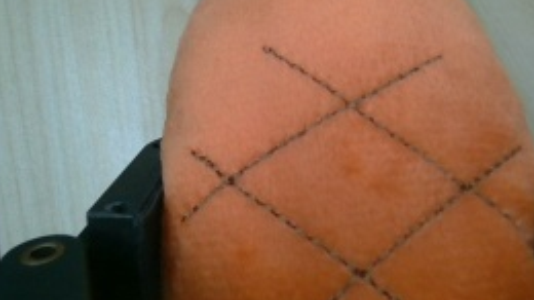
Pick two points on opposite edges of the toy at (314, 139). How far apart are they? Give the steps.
Actual span ~ 5.8 cm
Opposite edges: (167, 139), (530, 139)
Span in the image = 530 - 167 = 363 px
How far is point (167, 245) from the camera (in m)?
0.071
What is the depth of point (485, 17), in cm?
14.7
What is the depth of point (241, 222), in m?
0.064
